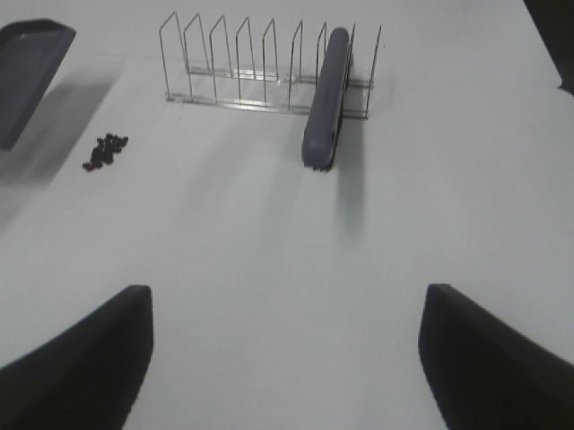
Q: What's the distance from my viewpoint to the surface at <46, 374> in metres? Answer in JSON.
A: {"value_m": 0.075}
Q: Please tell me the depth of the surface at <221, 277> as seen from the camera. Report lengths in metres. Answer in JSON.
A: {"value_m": 0.448}
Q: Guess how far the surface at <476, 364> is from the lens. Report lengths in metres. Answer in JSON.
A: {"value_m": 0.092}
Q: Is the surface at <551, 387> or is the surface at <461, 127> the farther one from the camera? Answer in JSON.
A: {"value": "surface at <461, 127>"}
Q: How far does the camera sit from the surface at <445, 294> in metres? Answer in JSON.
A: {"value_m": 0.109}
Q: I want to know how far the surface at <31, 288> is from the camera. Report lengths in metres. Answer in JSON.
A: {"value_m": 0.442}
